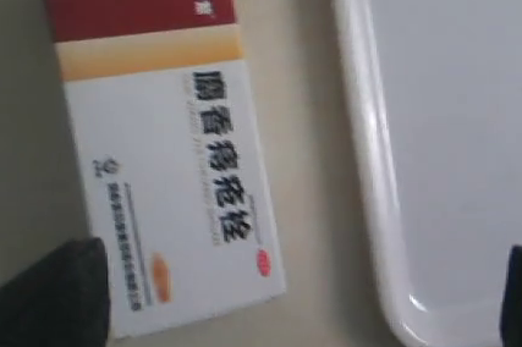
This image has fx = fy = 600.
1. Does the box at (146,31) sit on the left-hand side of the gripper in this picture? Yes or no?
yes
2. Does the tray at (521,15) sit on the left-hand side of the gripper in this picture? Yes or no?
no
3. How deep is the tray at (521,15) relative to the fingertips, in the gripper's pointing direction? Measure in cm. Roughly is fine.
~17 centimeters
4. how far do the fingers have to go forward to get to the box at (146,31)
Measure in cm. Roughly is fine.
~9 centimeters
